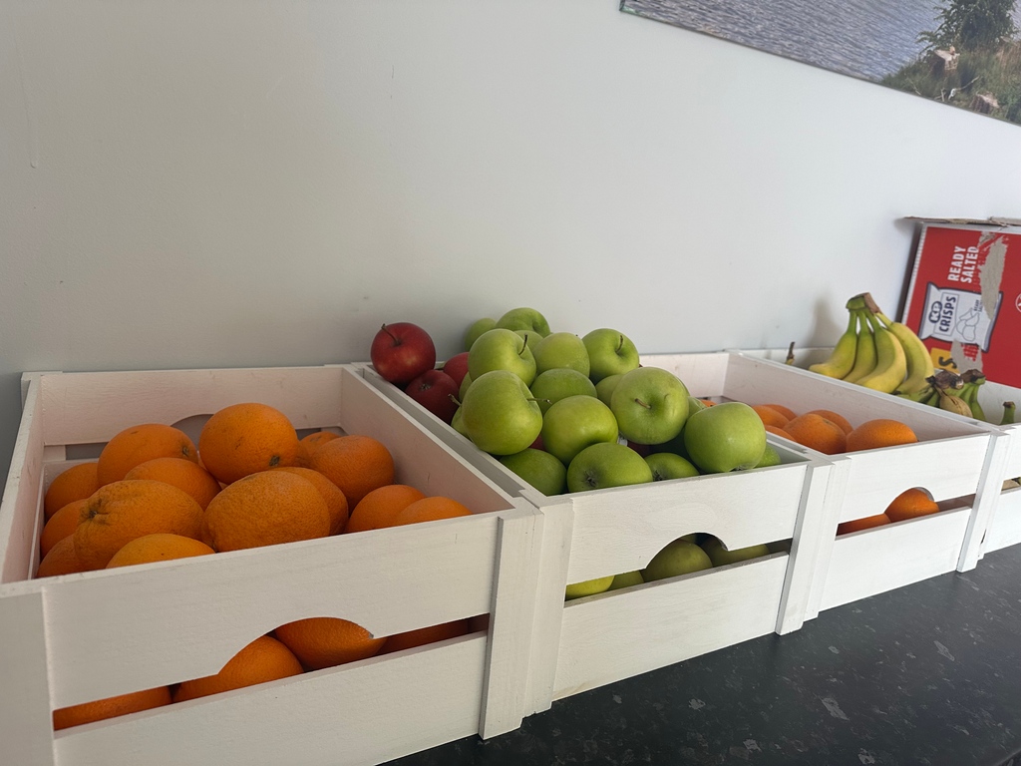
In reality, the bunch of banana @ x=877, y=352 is 128 millimeters wide.
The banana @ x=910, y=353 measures 30 millimeters across.
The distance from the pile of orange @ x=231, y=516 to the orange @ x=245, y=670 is 98 millimeters.
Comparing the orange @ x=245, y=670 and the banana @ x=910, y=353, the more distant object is the banana.
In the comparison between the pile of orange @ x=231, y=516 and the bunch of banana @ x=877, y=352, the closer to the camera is the pile of orange.
